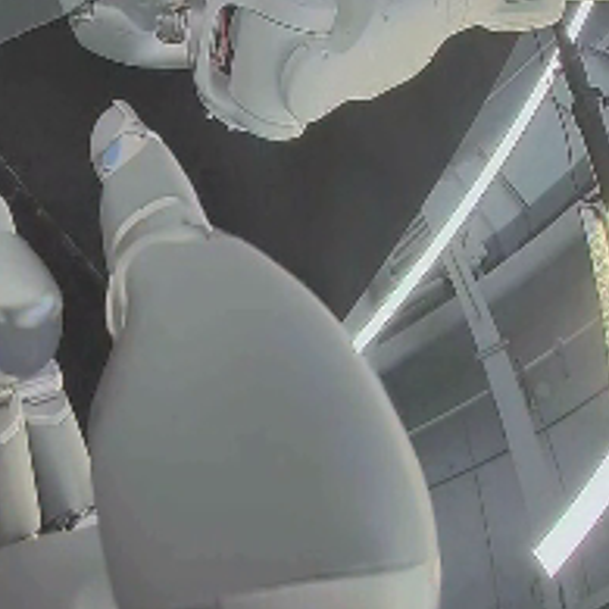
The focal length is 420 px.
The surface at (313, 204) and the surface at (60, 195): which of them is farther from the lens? surface at (313, 204)
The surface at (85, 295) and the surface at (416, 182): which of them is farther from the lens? surface at (416, 182)
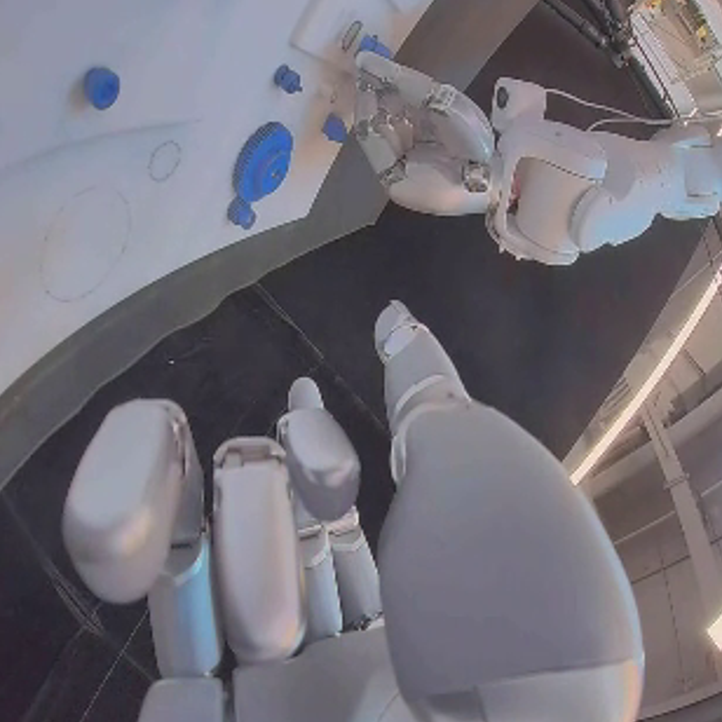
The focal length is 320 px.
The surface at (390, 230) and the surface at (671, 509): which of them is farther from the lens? surface at (671, 509)
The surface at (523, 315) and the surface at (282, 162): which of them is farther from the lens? surface at (523, 315)
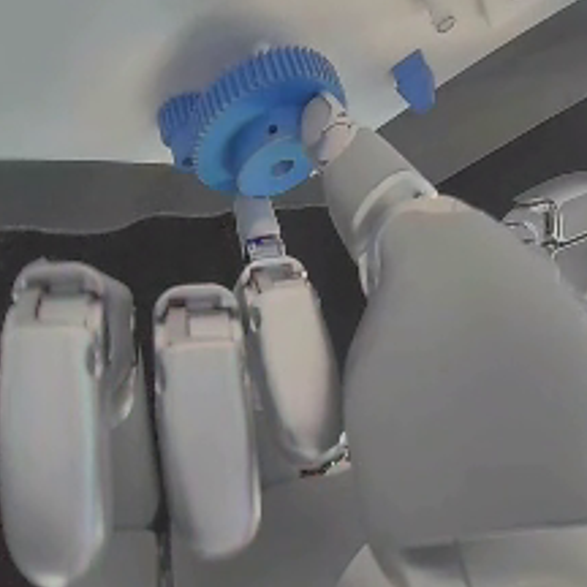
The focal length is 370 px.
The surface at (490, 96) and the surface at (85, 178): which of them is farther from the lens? surface at (490, 96)
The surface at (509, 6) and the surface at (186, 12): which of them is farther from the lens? surface at (509, 6)
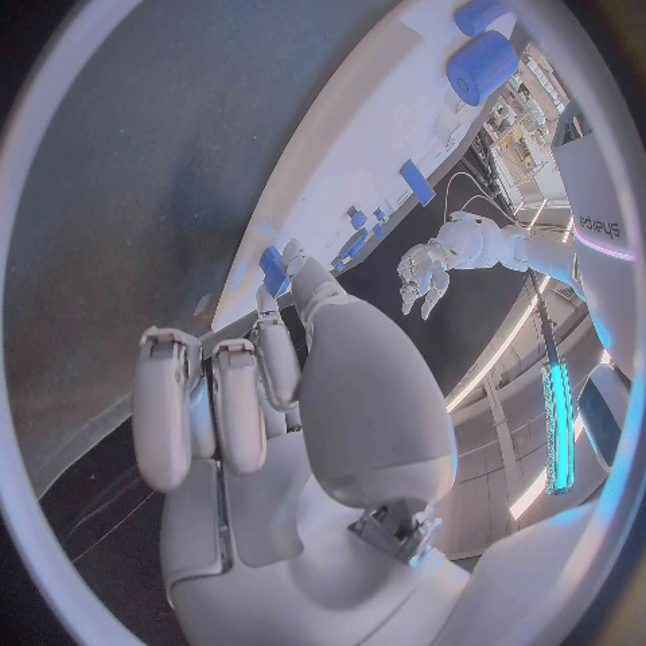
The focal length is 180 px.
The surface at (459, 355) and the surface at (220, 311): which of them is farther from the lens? surface at (459, 355)
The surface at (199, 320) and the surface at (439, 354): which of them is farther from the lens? surface at (439, 354)
